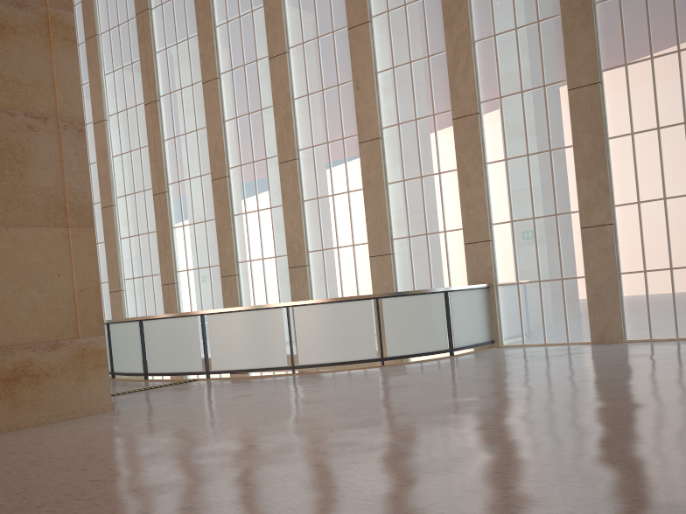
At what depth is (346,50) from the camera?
24431 mm

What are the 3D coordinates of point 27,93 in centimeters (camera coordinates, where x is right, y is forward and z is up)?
(-568, 1399, 295)

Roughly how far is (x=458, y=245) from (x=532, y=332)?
3258 millimetres

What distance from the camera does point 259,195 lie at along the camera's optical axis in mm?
26763

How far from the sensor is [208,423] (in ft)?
38.3

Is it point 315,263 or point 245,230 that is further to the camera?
point 245,230

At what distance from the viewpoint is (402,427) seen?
983cm

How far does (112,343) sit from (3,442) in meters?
11.1

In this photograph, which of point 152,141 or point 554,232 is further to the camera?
point 152,141

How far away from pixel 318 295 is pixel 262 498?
18.5 metres

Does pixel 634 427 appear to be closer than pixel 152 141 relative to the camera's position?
Yes

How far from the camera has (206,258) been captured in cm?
2841

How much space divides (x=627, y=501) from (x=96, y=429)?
8.85 metres

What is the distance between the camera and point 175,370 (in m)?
20.1

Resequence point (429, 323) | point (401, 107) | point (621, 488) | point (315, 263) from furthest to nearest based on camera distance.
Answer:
point (315, 263), point (401, 107), point (429, 323), point (621, 488)

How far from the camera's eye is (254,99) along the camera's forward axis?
26842mm

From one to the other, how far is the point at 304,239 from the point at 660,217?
11.0m

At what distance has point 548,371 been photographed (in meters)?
14.5

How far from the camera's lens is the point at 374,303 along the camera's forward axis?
23734 millimetres

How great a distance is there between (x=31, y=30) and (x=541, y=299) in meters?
13.7

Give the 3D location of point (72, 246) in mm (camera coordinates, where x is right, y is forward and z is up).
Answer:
(-5039, 14292, 203)

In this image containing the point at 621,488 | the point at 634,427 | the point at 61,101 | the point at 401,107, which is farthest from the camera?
the point at 401,107

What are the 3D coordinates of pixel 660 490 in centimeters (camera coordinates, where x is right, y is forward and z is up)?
(243, 592, -180)
